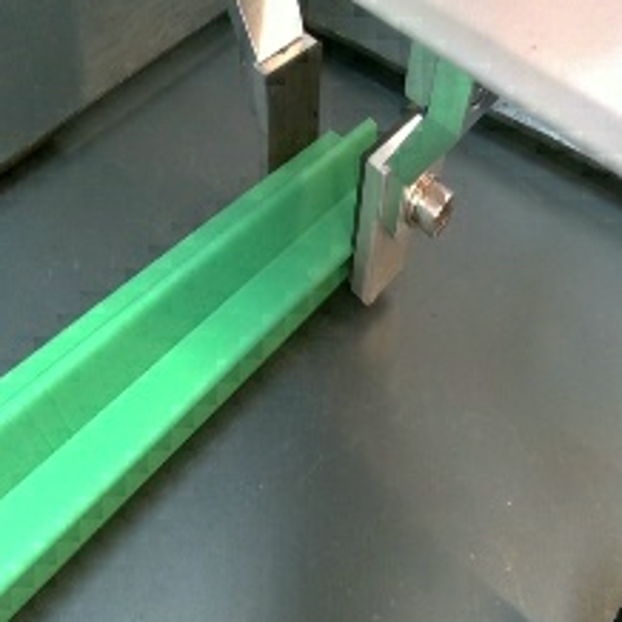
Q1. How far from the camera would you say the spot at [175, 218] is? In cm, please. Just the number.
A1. 16.1

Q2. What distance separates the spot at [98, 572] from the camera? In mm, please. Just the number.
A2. 102

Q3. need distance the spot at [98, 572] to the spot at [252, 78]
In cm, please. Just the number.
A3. 11.1

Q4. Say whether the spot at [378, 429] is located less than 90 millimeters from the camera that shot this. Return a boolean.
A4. False

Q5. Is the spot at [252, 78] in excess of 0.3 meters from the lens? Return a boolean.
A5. False

